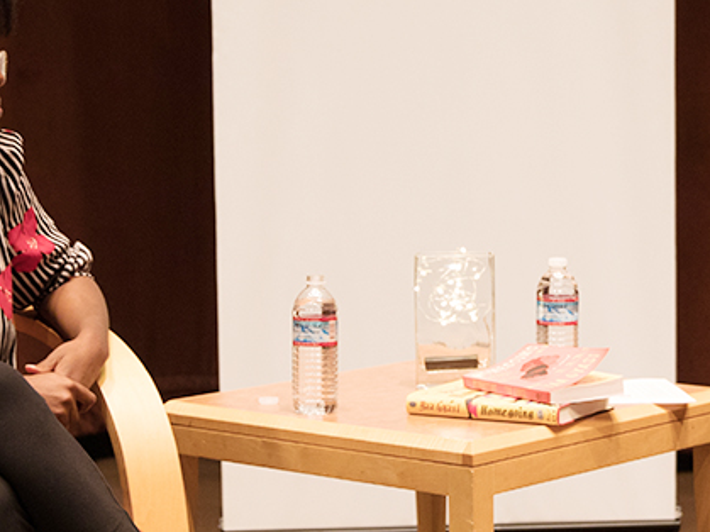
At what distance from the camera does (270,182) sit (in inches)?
147

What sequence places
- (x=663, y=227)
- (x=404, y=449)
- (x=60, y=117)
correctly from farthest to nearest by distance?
(x=60, y=117)
(x=663, y=227)
(x=404, y=449)

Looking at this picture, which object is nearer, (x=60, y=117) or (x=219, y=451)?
(x=219, y=451)

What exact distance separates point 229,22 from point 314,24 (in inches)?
7.0

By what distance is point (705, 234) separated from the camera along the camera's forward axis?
453 centimetres

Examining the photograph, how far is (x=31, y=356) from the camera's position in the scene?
4831 millimetres

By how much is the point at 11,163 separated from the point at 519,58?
1431 millimetres

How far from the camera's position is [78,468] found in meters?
2.19

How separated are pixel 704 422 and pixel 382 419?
0.52m

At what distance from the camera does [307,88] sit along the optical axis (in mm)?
3736

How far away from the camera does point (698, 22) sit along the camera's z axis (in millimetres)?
4539

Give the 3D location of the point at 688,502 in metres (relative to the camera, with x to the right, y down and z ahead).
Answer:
(0.82, 0.58, 4.26)

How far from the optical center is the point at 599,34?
3.71 meters

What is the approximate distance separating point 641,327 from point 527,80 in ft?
1.92

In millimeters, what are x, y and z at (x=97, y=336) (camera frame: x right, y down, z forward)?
(-371, 102, 2550)

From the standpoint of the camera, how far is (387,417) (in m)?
2.56

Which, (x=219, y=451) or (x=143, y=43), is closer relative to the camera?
(x=219, y=451)

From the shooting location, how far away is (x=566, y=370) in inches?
101

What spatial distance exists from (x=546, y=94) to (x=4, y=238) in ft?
4.97

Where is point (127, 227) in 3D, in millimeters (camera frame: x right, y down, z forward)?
(-626, -105, 4890)

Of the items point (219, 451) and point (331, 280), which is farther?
point (331, 280)

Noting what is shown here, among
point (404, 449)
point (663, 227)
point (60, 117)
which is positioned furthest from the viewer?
point (60, 117)

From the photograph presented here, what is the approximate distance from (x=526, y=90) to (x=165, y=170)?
147cm
